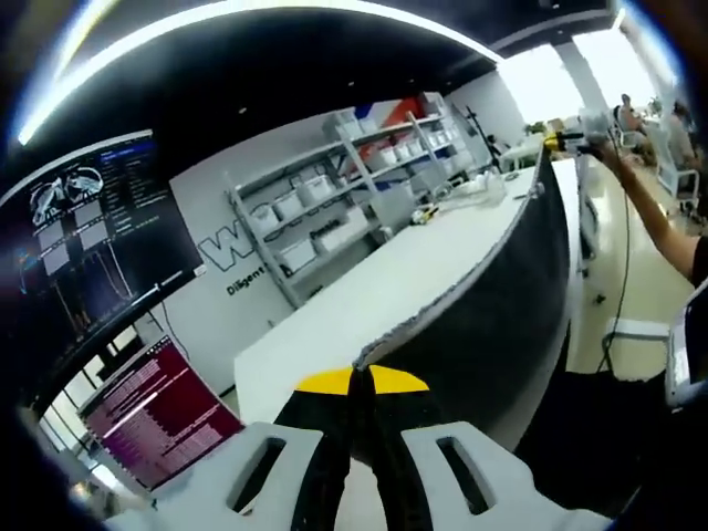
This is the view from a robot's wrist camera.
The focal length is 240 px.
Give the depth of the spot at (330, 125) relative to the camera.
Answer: 2.86 m.
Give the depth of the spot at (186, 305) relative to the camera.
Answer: 2.16 m.
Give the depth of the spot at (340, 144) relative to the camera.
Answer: 2.62 m.
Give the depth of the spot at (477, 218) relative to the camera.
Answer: 1.13 m.
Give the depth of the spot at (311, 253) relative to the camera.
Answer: 2.70 m.
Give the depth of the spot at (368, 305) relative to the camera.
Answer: 0.90 m.
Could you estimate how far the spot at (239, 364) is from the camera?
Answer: 0.97 m.
